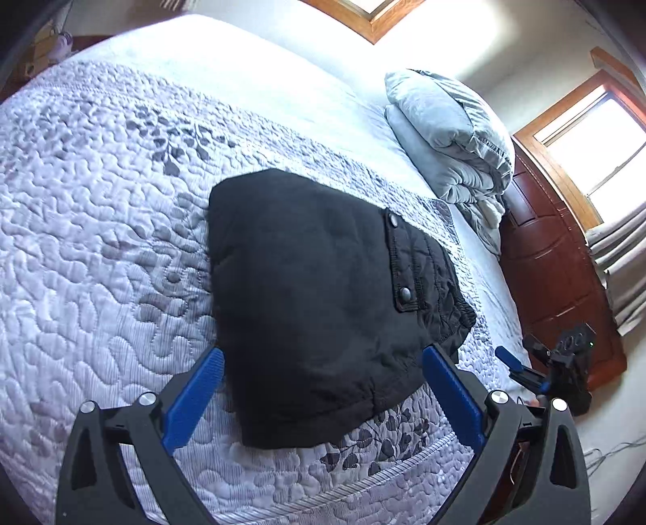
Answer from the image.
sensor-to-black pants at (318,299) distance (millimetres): 185
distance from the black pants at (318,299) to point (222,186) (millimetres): 170
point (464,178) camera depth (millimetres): 904
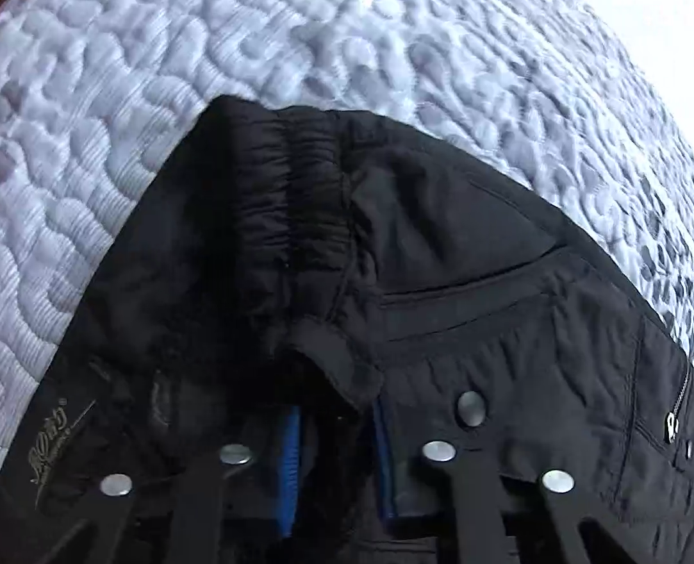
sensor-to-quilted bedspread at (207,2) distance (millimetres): 149
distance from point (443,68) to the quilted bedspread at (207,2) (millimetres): 127
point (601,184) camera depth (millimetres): 214
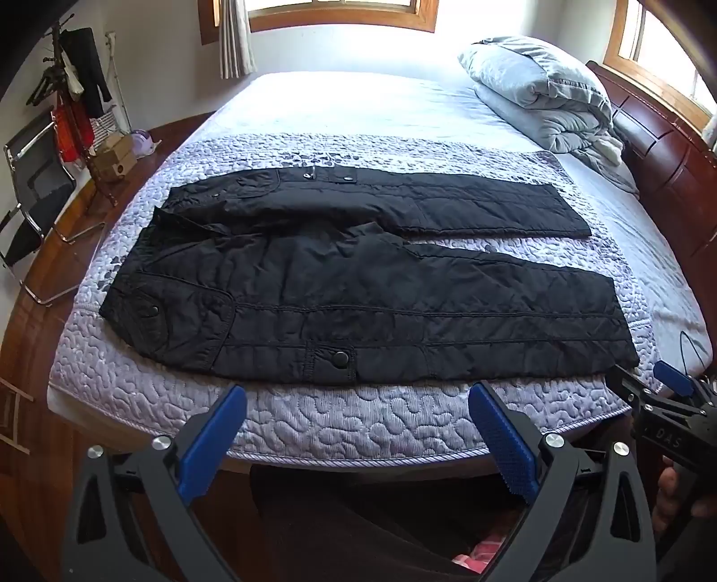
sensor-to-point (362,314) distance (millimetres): 333
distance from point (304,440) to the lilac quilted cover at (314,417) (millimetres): 29
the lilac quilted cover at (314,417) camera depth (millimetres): 281
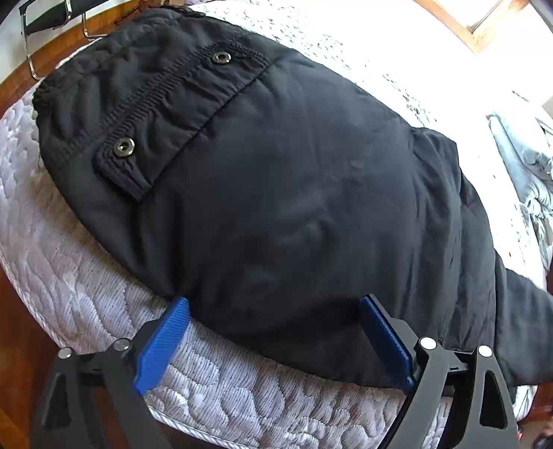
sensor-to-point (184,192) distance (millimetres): 110
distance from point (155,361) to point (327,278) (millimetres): 94
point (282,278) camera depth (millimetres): 115
